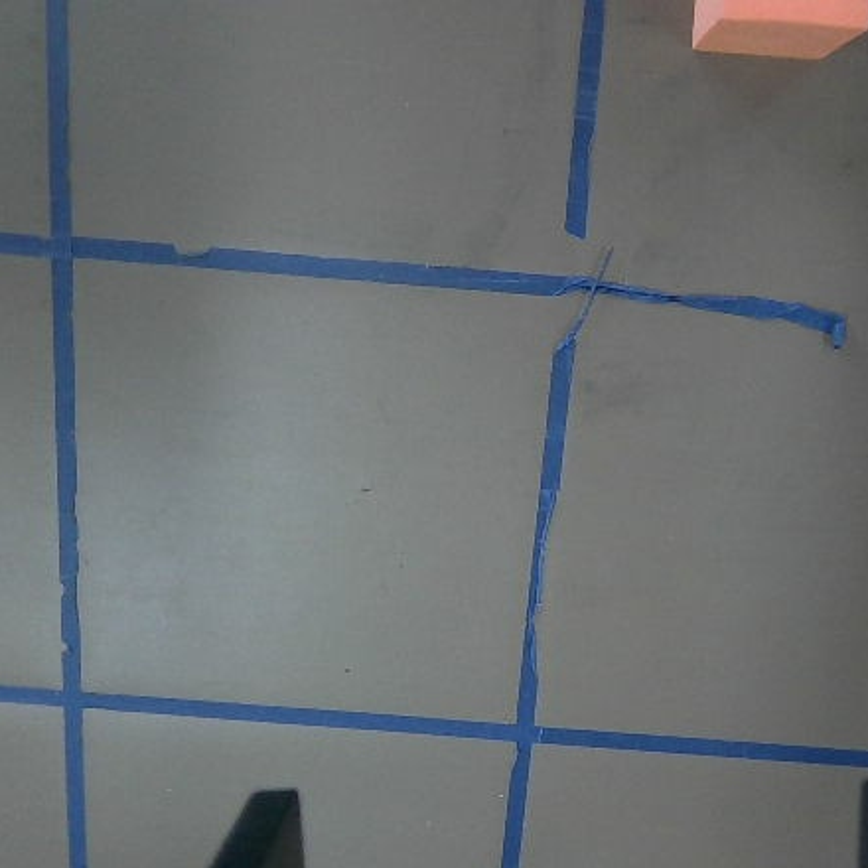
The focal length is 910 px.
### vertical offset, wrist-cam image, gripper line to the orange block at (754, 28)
0.221 m up

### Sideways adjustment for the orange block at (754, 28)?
0.089 m right

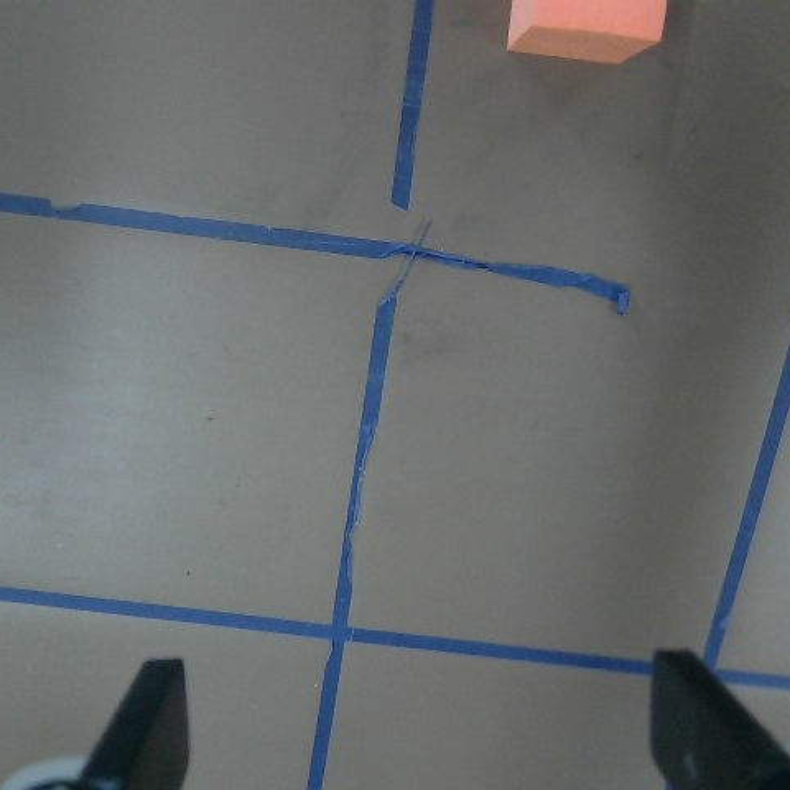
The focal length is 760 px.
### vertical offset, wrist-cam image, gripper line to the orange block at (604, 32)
0.205 m up

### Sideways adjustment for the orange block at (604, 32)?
0.099 m right

